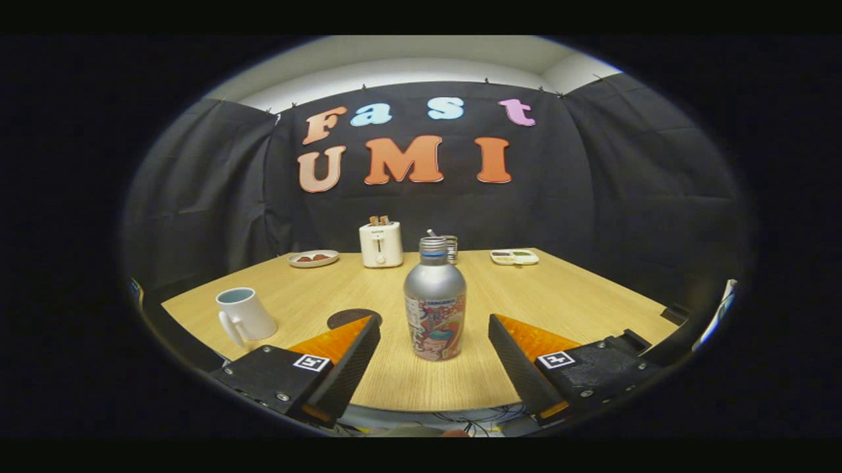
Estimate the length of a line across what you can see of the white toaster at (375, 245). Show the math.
Real size ≈ 11.2 cm
Endpoints: (360, 247), (401, 243)
Size in pixels = √((401 − 360)² + (247 − 243)²) = 41 px
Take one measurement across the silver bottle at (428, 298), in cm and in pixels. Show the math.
Real size ≈ 4.8 cm
Endpoints: (404, 298), (465, 298)
Size in pixels = 465 − 404 = 61 px
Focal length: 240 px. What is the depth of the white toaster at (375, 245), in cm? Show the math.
Depth = focal length × real size / size in pixels = 240 × 11.2 / 41 = 65.6 cm
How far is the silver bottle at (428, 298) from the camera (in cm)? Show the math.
Depth = focal length × real size / size in pixels = 240 × 4.8 / 61 = 18.9 cm
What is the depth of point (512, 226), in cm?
92.7
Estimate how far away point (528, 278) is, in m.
0.482
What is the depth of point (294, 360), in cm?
6.3
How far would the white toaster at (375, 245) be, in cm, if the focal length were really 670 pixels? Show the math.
Depth = focal length × real size / size in pixels = 670 × 11.2 / 41 = 183.0 cm
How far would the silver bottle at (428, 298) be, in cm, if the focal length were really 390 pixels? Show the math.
Depth = focal length × real size / size in pixels = 390 × 4.8 / 61 = 30.7 cm
